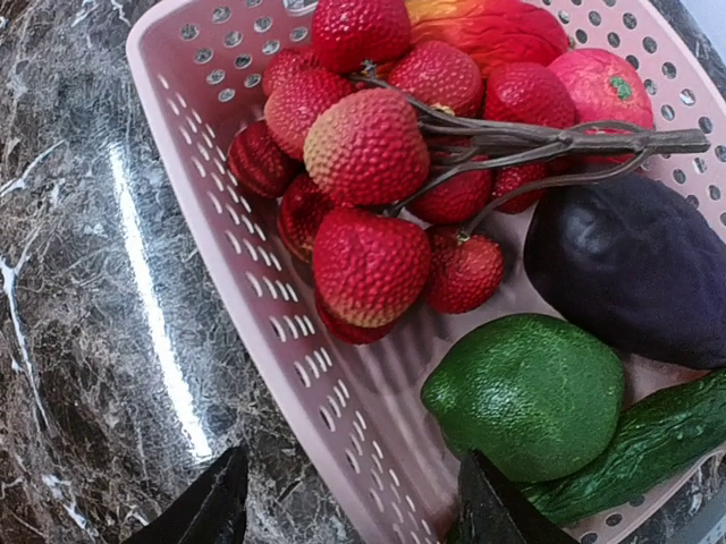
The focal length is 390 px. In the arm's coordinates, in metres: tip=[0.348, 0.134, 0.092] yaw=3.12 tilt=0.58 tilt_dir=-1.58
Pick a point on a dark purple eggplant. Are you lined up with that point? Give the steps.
Dark purple eggplant: pixel (635, 272)
Going straight down, the gripper lands at: (353, 469)
Error right in the image ≈ 0.099 m
Error up in the image ≈ 0.053 m
Image right, in the arm's axes = (cos(yaw), sin(yaw)) = (cos(3.12), sin(3.12)) = (-1.000, 0.022)
Image up, in the arm's axes = (-sin(yaw), cos(yaw)) = (-0.022, -1.000)
Move = error right × image right + error up × image up = 0.099 × (-1.000, 0.022) + 0.053 × (-0.022, -1.000) = (-0.100, -0.051) m
New position = tip + move = (0.348, 0.134) + (-0.100, -0.051) = (0.248, 0.083) m
Distance to move = √((-0.100)² + (-0.051)²) = 0.112 m
Lined up (within 0.02 m)? 0.112 ≥ 0.02, so no
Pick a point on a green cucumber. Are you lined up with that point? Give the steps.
Green cucumber: pixel (642, 447)
Going straight down, the gripper lands at: (353, 469)
Error right in the image ≈ 0.119 m
Error up in the image ≈ -0.016 m (measured in the arm's xy plane; from this camera angle, the point appears above the landing spot)
Image right, in the arm's axes = (cos(yaw), sin(yaw)) = (cos(3.12), sin(3.12)) = (-1.000, 0.022)
Image up, in the arm's axes = (-sin(yaw), cos(yaw)) = (-0.022, -1.000)
Move = error right × image right + error up × image up = 0.119 × (-1.000, 0.022) + (-0.016) × (-0.022, -1.000) = (-0.119, 0.019) m
New position = tip + move = (0.348, 0.134) + (-0.119, 0.019) = (0.229, 0.153) m
Distance to move = √((-0.119)² + 0.019²) = 0.121 m
Lined up (within 0.02 m)? 0.121 ≥ 0.02, so no
